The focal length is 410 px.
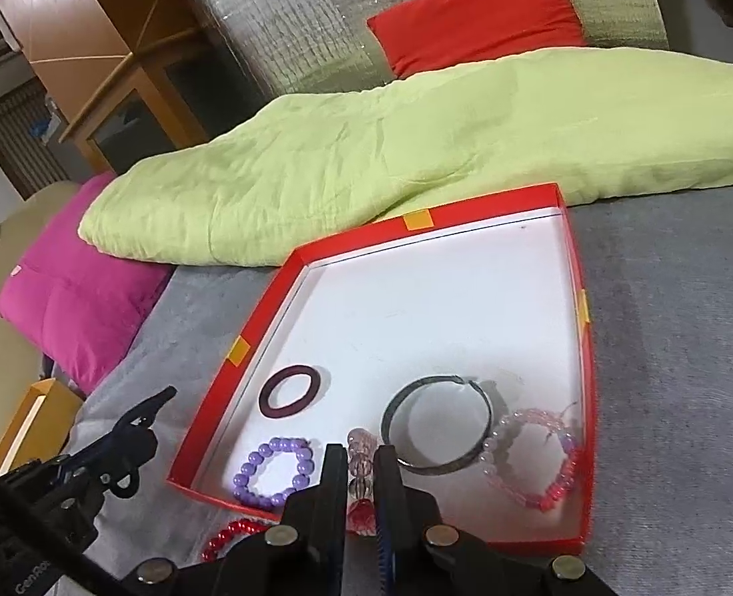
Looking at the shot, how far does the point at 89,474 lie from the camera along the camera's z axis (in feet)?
0.479

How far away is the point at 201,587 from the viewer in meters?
0.059

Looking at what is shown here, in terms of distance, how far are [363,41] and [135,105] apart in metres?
0.572

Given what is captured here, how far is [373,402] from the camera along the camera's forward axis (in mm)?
254

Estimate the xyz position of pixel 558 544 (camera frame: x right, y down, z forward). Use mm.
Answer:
(77, 94, 126)

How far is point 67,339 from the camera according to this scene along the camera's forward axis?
50.4 cm

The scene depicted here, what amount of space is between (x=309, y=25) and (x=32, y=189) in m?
4.364

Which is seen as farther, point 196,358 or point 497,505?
point 196,358

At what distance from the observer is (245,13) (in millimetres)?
809

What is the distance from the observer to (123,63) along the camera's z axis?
715mm

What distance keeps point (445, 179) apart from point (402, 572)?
34.8 centimetres

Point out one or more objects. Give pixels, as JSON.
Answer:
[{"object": "purple bead bracelet", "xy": [275, 472]}, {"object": "red bead bracelet", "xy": [232, 535]}, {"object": "pink bead bracelet", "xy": [535, 466]}, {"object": "dark maroon ring", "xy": [290, 389]}, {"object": "silver bangle", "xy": [434, 423]}]

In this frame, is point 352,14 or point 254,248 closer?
point 254,248

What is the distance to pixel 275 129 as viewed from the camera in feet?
1.986

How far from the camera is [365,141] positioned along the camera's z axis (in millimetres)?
410

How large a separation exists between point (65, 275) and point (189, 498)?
0.497 meters

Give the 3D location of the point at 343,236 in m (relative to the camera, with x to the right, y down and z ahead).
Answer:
(-0.022, -0.060, 0.398)

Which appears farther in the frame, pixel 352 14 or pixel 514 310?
pixel 352 14
